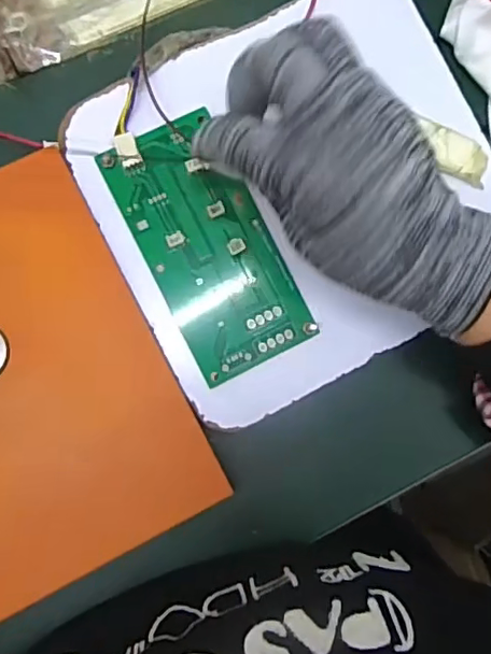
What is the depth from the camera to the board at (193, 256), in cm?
31.9
